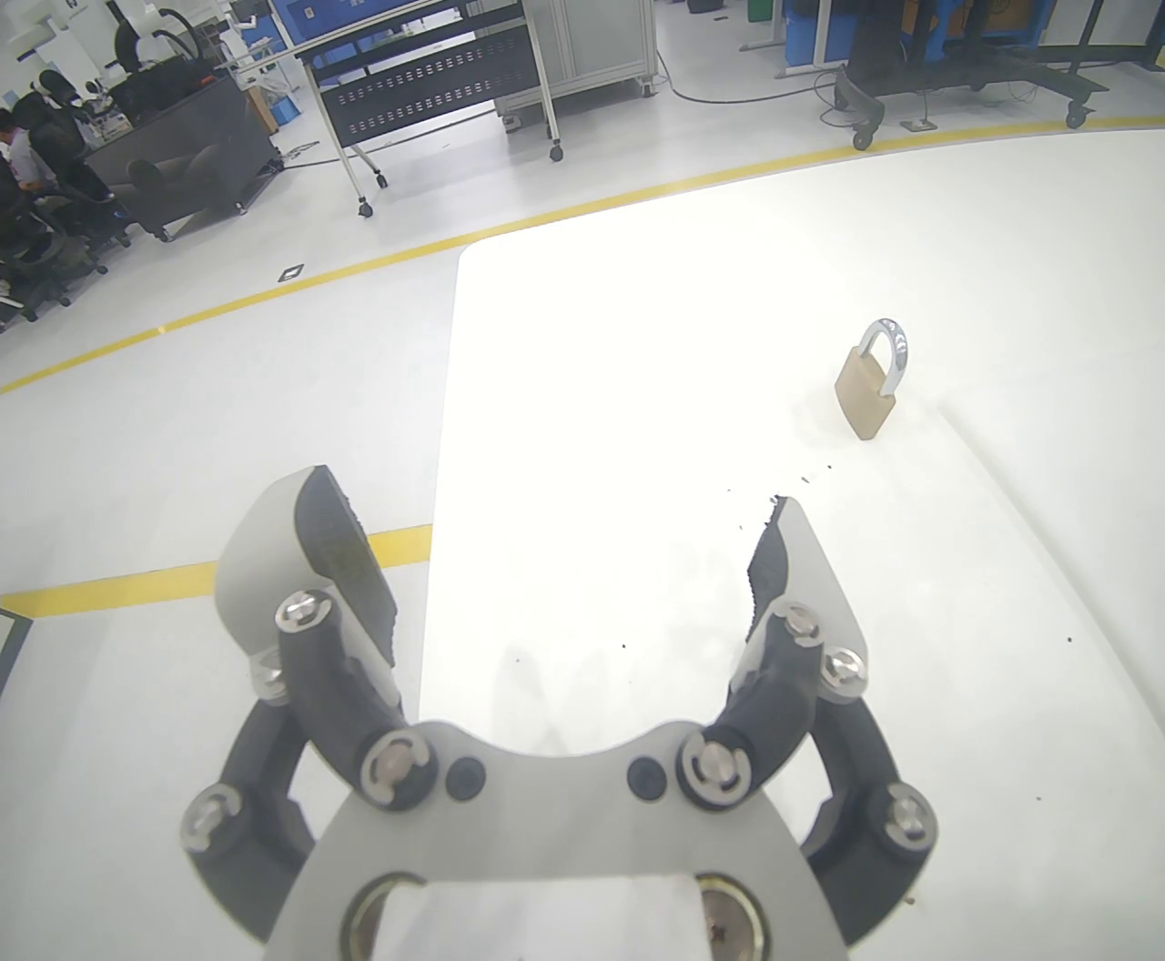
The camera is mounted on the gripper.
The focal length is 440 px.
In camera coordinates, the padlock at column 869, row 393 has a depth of 9 in.
